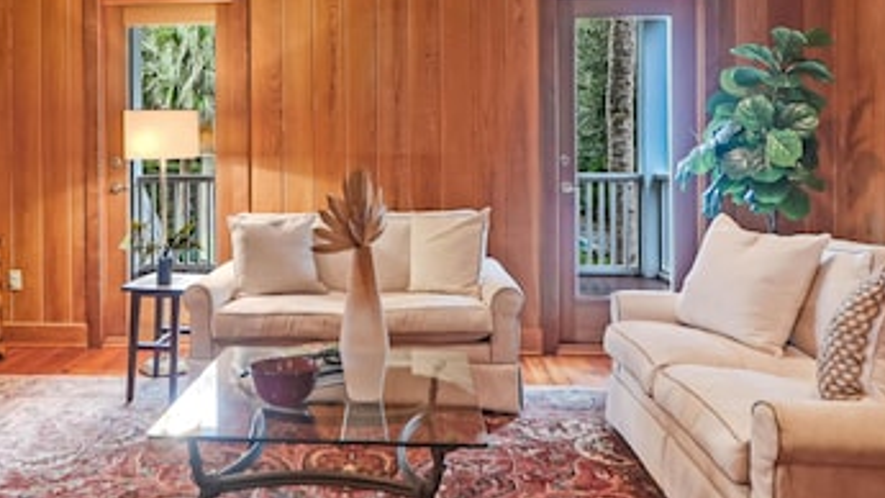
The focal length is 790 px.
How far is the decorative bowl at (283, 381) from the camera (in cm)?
238.3
